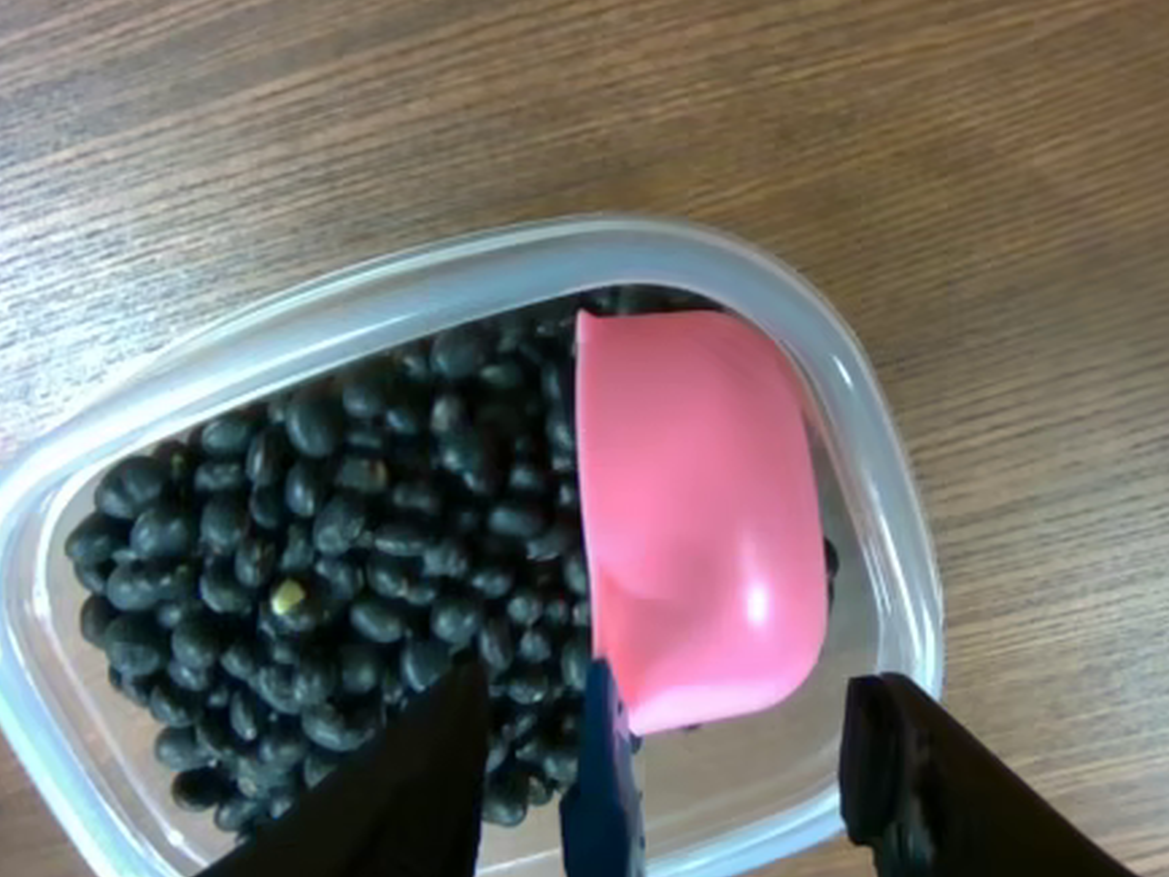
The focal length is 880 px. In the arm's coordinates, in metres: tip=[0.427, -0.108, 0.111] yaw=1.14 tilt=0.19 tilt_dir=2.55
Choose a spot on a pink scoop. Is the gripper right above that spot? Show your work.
Pink scoop: at (697, 470)
Spot straight below the gripper: (671, 548)
Error right in the picture ~ 0.004 m
Error up in the picture ~ 0.012 m
Picture right, in the arm's axes = (cos(yaw), sin(yaw)) = (cos(1.14), sin(1.14)) = (0.418, 0.909)
Picture up, in the arm's axes = (-sin(yaw), cos(yaw)) = (-0.909, 0.418)
Move = error right * picture right + error up * picture up = 0.004 * (0.418, 0.909) + 0.012 * (-0.909, 0.418) = (-0.009, 0.009) m
New position = tip + move = (0.427, -0.108) + (-0.009, 0.009) = (0.418, -0.099) m
Length of the move = sqrt((-0.009)**2 + 0.009**2) = 0.013 m
Lined up (within 0.02 m)? 0.013 < 0.02, so yes
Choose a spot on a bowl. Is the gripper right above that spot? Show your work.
Bowl: at (738, 775)
Spot straight below the gripper: (671, 548)
Error right in the picture ~ 0.013 m
Error up in the picture ~ -0.051 m
Picture right, in the arm's axes = (cos(yaw), sin(yaw)) = (cos(1.14), sin(1.14)) = (0.418, 0.909)
Picture up, in the arm's axes = (-sin(yaw), cos(yaw)) = (-0.909, 0.418)
Move = error right * picture right + error up * picture up = 0.013 * (0.418, 0.909) + (-0.051) * (-0.909, 0.418) = (0.052, -0.010) m
New position = tip + move = (0.427, -0.108) + (0.052, -0.010) = (0.479, -0.118) m
Length of the move = sqrt(0.052**2 + (-0.010)**2) = 0.053 m
Lined up (within 0.02 m)? 0.053 >= 0.02, so no
